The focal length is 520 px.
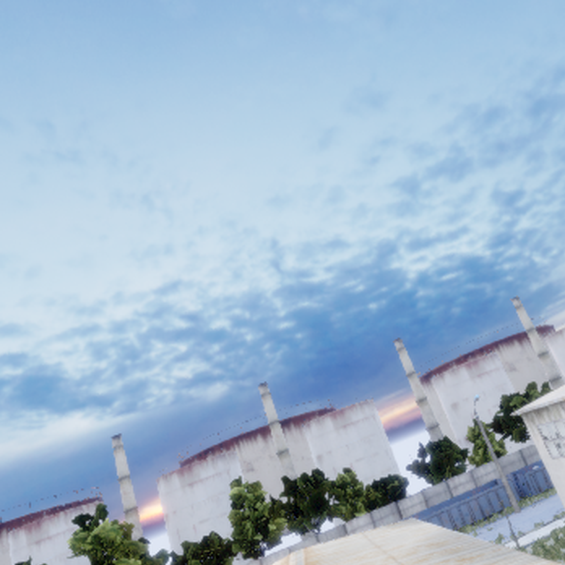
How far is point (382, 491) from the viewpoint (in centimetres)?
5807

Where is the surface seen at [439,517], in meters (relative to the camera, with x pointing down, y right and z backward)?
(21.44, 14.67, -46.56)

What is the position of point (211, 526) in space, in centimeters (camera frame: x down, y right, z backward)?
(3649, -956, -8108)

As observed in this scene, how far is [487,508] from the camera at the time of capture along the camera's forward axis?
1834 inches

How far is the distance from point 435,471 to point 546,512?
1632cm

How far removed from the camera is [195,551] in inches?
2301

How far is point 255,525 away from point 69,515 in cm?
4144

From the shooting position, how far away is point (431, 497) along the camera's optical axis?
176ft

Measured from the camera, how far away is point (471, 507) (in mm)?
46722

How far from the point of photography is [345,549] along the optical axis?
2420 cm

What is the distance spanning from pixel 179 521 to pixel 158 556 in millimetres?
54267

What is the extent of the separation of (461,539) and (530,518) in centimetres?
2708

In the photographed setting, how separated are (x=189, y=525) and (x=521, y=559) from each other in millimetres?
76447

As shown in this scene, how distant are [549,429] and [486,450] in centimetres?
3134

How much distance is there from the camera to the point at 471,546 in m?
17.1

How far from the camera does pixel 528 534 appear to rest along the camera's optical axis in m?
35.8

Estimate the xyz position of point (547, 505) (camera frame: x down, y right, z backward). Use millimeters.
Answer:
(18930, 22689, -41828)

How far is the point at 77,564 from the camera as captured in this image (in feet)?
267
